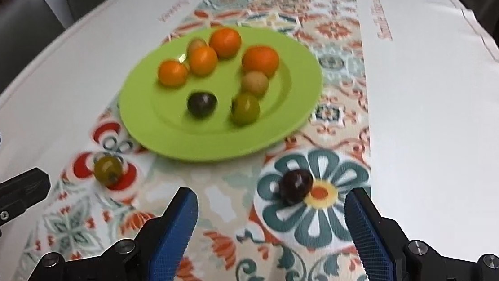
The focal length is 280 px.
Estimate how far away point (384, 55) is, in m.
0.36
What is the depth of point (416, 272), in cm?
6.2
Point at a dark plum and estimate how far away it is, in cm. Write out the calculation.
Location: (201, 104)
Edge pixels: (202, 91), (202, 119)
Size in pixels = 119 − 91 = 28 px
Actual size ≈ 2.7 cm
Depth = focal length × actual size / size in pixels = 280 × 2.7 / 28 = 27.0 cm
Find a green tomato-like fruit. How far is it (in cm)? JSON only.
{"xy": [108, 168], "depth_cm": 20.7}
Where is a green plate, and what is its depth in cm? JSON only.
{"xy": [290, 117], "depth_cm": 24.9}
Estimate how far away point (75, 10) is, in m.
0.82
